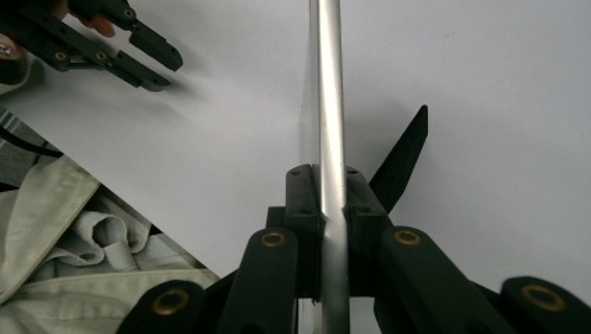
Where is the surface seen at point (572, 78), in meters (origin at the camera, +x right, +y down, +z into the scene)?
(0.199, -0.064, 0.217)

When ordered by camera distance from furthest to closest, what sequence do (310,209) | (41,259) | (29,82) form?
(29,82) → (41,259) → (310,209)

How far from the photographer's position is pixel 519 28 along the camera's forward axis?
0.230 meters

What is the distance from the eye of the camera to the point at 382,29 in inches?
9.80

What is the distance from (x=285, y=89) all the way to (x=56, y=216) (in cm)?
25.2

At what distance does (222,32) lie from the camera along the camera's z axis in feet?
0.906

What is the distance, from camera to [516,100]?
0.220 metres

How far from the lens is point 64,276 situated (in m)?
0.270

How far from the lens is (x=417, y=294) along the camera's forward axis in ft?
0.177

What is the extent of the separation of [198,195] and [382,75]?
0.178 meters

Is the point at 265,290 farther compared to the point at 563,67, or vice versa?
the point at 563,67

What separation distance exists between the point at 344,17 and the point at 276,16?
0.061 meters

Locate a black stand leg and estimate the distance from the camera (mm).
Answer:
(403, 157), 226 mm

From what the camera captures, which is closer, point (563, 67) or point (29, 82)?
point (563, 67)

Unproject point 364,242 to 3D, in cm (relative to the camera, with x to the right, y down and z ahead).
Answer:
(1.8, 1.9, 7.7)

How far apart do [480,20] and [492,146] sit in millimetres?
103

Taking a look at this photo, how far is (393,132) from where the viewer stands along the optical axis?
0.231 meters

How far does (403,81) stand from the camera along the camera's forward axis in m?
0.237
